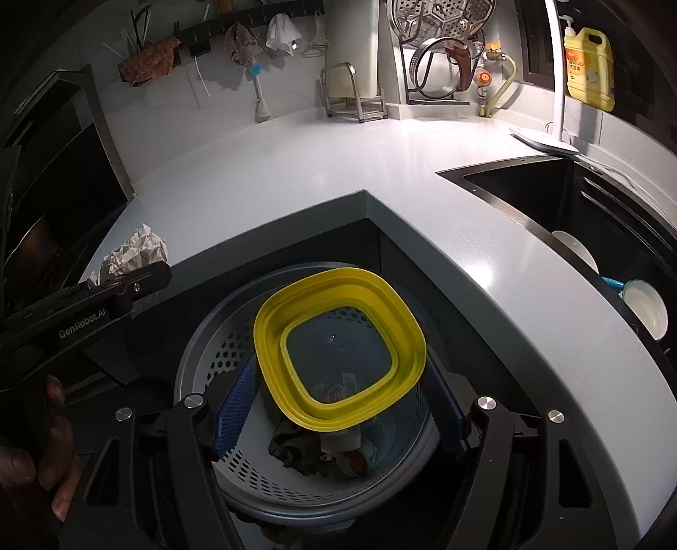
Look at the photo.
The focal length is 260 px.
Q: Work out how far the surface at (138,161) is from the camera's viewpoint. [m]
A: 0.538 m
Q: What's the z-distance of the surface at (278,327) from the camera (m)?
A: 0.124 m
Q: Can you tell how far the surface at (223,120) is from the camera (m)?
A: 0.590 m
Q: How far back from the lens is the surface at (270,490) (m)?
A: 0.185 m
Q: I want to know how far the surface at (381,307) is from the camera. [m]
A: 0.130 m
